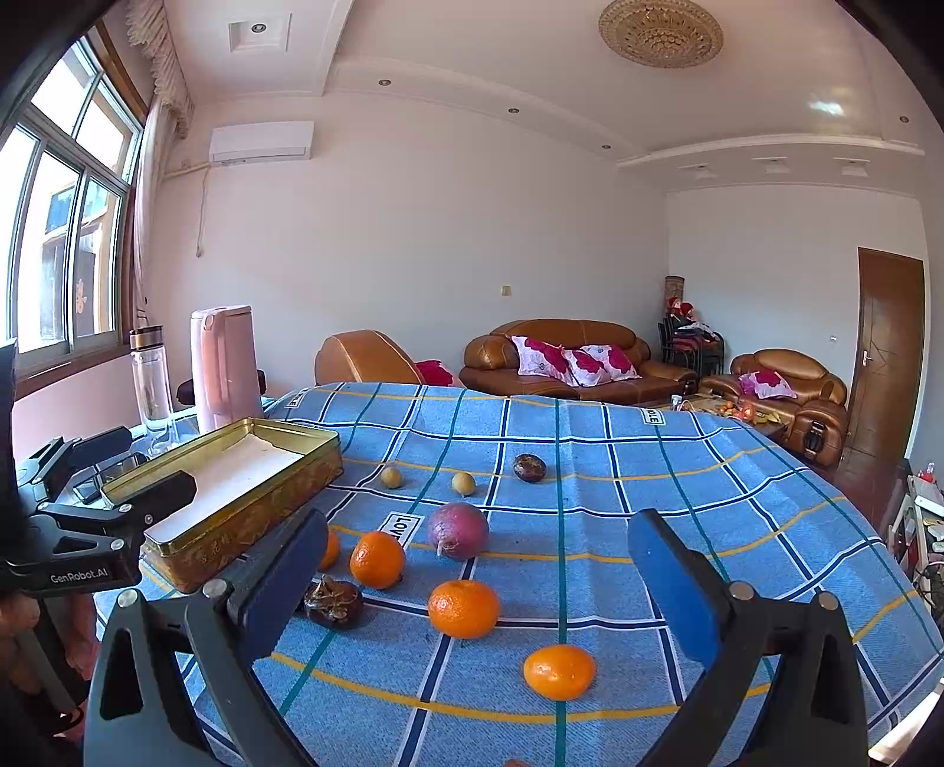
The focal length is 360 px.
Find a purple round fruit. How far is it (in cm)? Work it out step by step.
Position in the image: (458, 530)
Endpoints: (428, 531), (488, 531)
Span in pixels = 488 - 428 = 60 px
Real span ≈ 5.0 cm
Depth = focal length * real span / span in pixels = 360 * 5.0 / 60 = 30.0 cm
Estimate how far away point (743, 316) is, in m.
3.208
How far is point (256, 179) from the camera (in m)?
1.885
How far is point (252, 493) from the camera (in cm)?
28.8
